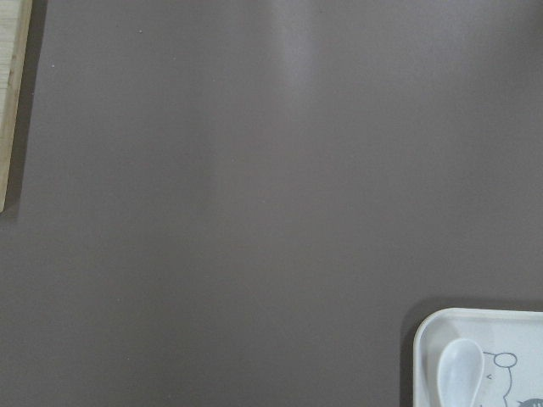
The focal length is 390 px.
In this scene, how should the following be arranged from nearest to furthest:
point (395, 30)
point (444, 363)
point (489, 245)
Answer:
point (444, 363), point (489, 245), point (395, 30)

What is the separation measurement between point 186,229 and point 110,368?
130 millimetres

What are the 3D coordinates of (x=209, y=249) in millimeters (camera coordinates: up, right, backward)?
(-38, -54, -340)

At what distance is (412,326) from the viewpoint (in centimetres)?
33.1

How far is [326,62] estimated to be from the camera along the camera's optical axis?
363 mm

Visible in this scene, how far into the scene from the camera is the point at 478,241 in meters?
0.340

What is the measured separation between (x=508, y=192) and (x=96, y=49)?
1.294ft

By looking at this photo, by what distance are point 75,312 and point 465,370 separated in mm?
322

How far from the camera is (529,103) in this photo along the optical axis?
0.357 m

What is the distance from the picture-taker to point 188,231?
1.123 feet

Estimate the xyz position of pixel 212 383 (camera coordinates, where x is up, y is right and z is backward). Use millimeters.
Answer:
(-147, -49, -325)

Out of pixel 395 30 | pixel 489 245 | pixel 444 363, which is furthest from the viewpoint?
pixel 395 30

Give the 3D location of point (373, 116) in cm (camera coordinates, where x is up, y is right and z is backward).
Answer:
(8.0, 9.2, -35.6)

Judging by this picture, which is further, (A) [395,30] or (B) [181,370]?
(A) [395,30]

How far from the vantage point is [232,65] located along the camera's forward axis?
1.190ft

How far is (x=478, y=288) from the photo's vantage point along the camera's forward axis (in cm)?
33.5

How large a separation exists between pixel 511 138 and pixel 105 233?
0.368 metres

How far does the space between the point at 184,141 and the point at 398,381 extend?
0.274 meters

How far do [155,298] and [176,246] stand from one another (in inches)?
1.84

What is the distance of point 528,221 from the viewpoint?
0.343 m

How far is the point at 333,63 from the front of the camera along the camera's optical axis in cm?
36.3

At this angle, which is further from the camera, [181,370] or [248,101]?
[248,101]
